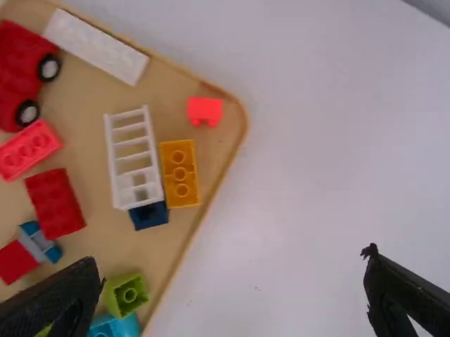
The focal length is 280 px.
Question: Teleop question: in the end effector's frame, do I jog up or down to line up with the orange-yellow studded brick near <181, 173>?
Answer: Down.

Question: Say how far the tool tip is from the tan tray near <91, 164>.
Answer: 239 mm.

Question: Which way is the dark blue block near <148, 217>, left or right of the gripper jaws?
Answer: Left.

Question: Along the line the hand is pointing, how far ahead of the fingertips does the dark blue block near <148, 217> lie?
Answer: 141 mm.

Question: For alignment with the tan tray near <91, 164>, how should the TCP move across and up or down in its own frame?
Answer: 144 mm left, 45 mm down.

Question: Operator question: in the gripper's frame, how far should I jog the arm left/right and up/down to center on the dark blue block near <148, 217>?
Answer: 77 mm left, 79 mm down.

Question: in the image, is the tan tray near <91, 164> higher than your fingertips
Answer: Yes.

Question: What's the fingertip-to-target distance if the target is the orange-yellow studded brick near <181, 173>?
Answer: 182 mm.

